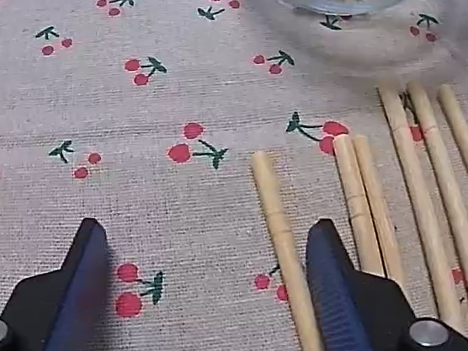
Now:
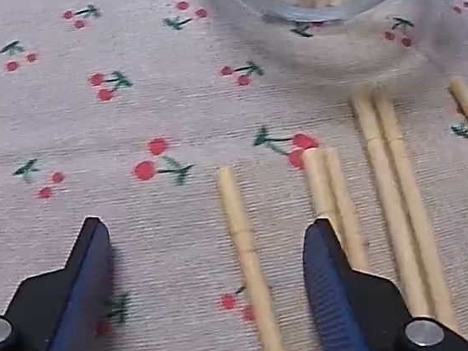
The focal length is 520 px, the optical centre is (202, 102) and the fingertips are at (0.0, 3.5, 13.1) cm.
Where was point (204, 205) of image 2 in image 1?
[239, 188]
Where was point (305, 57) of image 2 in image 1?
[335, 49]
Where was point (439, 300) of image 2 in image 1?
out of view
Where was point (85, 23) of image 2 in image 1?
[120, 10]
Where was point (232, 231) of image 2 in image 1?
[266, 213]
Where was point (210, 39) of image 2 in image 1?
[242, 29]
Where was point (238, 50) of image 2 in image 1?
[270, 40]
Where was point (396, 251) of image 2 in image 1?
[423, 235]
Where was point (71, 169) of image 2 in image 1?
[107, 150]
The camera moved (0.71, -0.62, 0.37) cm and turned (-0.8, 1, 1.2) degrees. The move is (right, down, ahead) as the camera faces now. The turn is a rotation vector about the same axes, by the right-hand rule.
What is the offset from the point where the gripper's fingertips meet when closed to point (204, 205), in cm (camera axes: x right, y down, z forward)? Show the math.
In image 1: (239, 188)
Lens distortion: small
With the camera's turn undone = (239, 188) rotated by (0.8, -1, -1.2) degrees = (232, 180)
Parallax in x = 232 − 204 = 28 px
Pixels from centre = 232 − 202 = 30 px
Depth = (focal length × move right − pixels from centre × move ahead) ÷ parallax = (520 × 0.71 − 30 × 0.37) ÷ 28 = (369.2 − 11.1) ÷ 28 = 358.1 ÷ 28 = 12.8 cm
Right of the camera = (x − centre x) × depth ÷ focal length = (204 − 202) × 12.8 ÷ 520 = 0.0 cm
Down from the camera = (y − centre y) × depth ÷ focal length = (205 − 102) × 12.8 ÷ 520 = 2.5 cm
From the fingertips = (right, down, depth) − fingertips = (0.0, 2.5, 12.8) − (0.0, 3.5, 13.1) = (0.0, -1.0, -0.3) cm
Between the fingers? yes
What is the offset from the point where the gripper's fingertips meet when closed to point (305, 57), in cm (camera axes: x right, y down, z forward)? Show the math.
In image 1: (335, 49)
Lens distortion: too large to triangulate
Depth ≈ 16.3 cm
Right of the camera = (x − centre x) × depth ÷ focal length = (305 − 202) × 16.3 ÷ 520 = 3.2 cm
Down from the camera = (y − centre y) × depth ÷ focal length = (57 − 102) × 16.3 ÷ 520 = -1.4 cm
From the fingertips = (right, down, depth) − fingertips = (3.2, -1.4, 16.3) − (0.0, 3.5, 13.1) = (3.2, -4.9, 3.2) cm
Between the fingers? no
